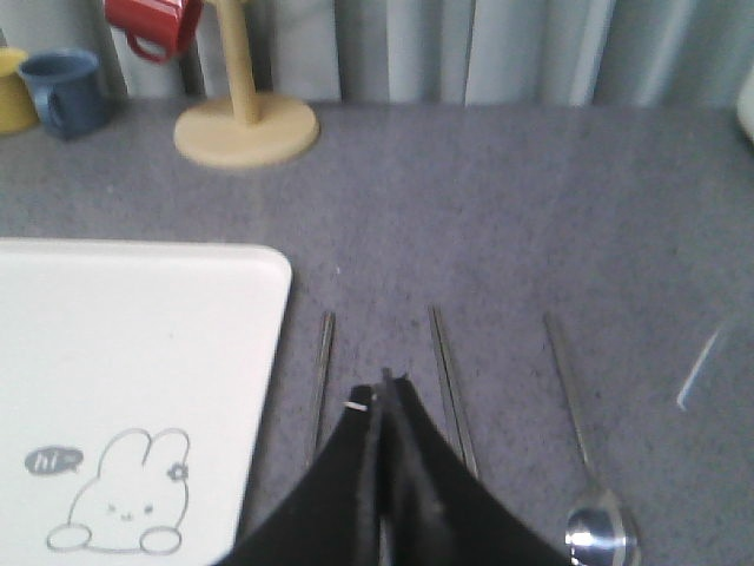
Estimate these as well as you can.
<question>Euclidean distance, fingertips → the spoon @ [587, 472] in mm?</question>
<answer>256</answer>
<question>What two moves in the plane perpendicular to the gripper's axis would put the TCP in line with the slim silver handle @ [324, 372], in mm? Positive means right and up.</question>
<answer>-36, -124</answer>
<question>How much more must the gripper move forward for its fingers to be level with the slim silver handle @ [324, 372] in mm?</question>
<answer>232</answer>
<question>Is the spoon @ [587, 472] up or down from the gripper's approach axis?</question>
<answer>down</answer>
